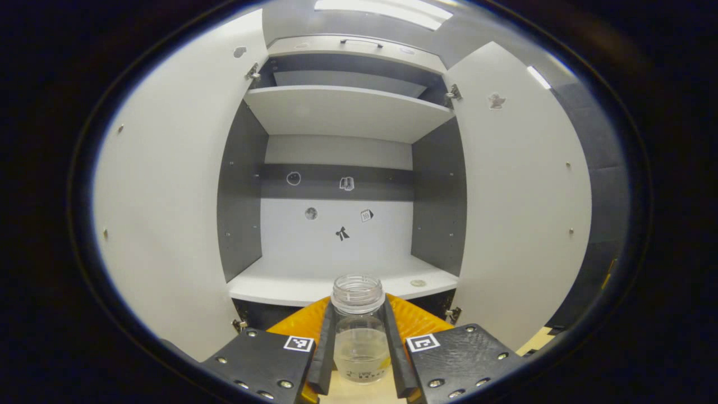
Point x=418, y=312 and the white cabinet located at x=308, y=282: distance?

31.6 centimetres.

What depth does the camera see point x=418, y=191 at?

56.7 centimetres.

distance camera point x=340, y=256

57.0 centimetres.

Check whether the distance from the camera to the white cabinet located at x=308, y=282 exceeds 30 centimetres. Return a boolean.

True

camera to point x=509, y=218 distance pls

21.8 centimetres.

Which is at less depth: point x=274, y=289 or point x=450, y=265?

Point x=274, y=289.

